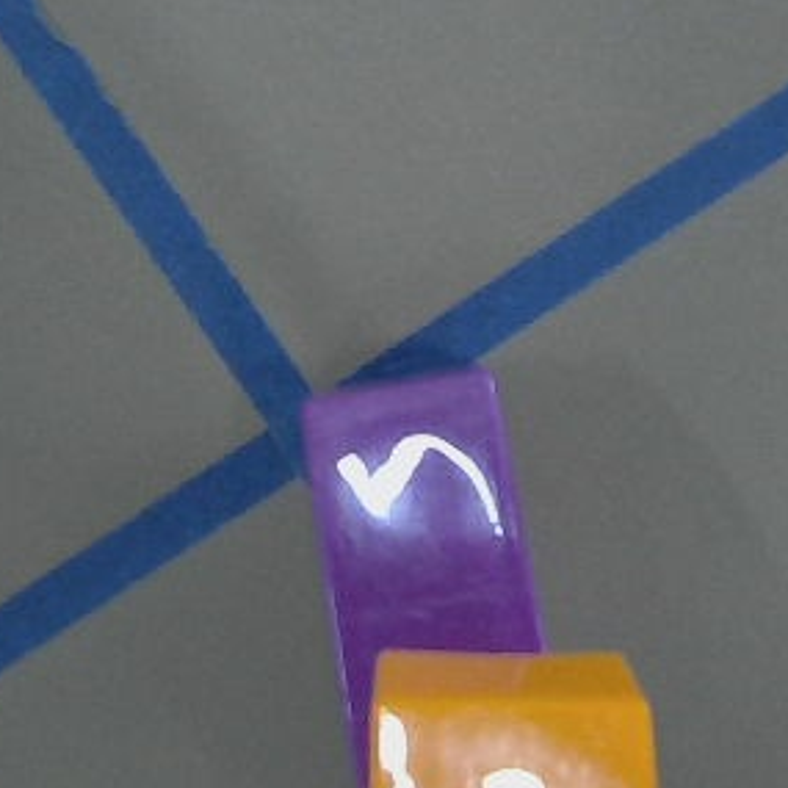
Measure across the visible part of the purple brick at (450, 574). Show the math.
Actual size ≈ 3.0 cm
Endpoints: (330, 594), (529, 562)
Size in pixels = sqrt((529 - 330)^2 + (594 - 562)^2) = 202 px
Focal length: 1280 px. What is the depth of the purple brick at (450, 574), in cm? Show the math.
Depth = focal length * actual size / size in pixels = 1280 * 3.0 / 202 = 19.0 cm
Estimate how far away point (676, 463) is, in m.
0.219
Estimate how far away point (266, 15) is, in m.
0.217
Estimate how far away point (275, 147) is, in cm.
21.8
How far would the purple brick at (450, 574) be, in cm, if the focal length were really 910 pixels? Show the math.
Depth = focal length * actual size / size in pixels = 910 * 3.0 / 202 = 13.5 cm
